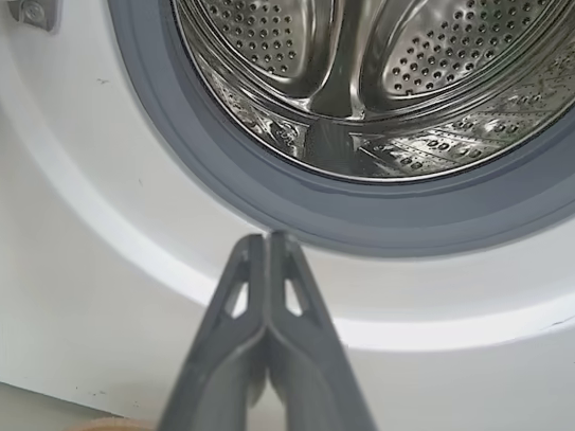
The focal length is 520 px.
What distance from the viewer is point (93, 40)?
0.304m

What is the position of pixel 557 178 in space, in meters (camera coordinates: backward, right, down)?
(-0.337, 0.172, -0.023)

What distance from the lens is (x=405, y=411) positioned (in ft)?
1.515

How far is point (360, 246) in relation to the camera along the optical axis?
14.80 inches

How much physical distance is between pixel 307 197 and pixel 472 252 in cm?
12.3

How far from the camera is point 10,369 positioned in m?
0.491

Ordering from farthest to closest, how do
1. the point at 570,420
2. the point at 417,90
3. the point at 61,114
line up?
the point at 417,90, the point at 570,420, the point at 61,114

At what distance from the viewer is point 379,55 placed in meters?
0.680

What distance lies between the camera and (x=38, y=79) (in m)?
0.320

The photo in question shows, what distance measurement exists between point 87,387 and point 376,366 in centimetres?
27.4

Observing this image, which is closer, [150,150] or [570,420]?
[150,150]

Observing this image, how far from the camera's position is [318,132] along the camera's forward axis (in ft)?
2.276

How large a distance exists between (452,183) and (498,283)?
0.268 feet

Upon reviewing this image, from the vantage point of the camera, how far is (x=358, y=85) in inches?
27.80

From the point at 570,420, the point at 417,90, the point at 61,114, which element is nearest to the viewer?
the point at 61,114

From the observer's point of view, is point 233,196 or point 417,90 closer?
point 233,196

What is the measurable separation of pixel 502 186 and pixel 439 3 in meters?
0.358

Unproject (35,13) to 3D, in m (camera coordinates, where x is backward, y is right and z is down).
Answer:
(-0.293, -0.143, -0.114)

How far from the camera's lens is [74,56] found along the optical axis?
1.018ft

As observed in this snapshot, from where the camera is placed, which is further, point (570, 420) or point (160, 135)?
point (570, 420)

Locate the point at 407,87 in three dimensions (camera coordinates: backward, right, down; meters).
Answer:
(-0.705, 0.159, -0.171)

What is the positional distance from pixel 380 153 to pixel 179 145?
0.395 m

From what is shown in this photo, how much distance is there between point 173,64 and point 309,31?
391 millimetres
